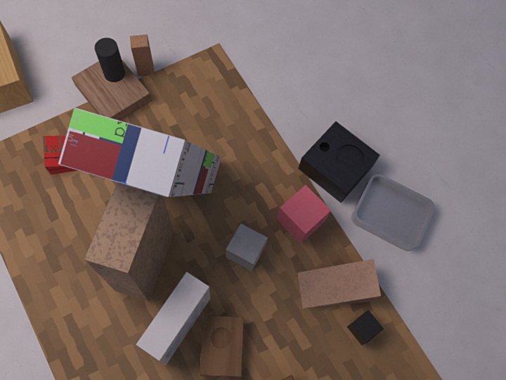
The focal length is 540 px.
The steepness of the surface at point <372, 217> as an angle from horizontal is 0 degrees.
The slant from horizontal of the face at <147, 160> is 23 degrees.
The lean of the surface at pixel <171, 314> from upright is 90 degrees.
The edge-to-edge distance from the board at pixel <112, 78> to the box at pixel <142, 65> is 0.007 meters.
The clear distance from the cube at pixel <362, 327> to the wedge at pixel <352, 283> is 0.012 meters.
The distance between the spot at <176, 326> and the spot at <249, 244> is 0.122 meters.
